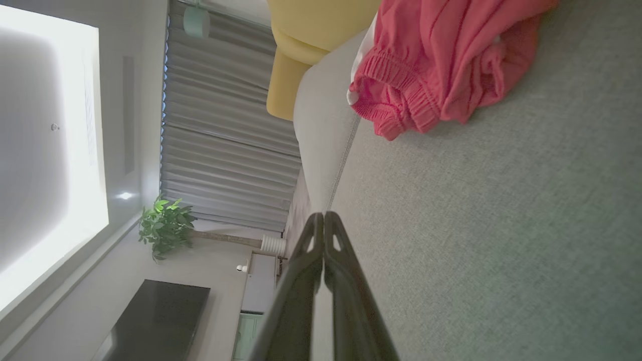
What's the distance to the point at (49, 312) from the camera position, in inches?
84.8 in
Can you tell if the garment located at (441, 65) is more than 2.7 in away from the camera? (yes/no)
yes
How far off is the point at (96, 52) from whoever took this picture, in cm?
230.1 cm
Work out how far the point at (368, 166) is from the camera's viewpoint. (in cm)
30.9 cm
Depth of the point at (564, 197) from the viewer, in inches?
4.3 in
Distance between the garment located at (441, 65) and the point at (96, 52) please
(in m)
3.421 m
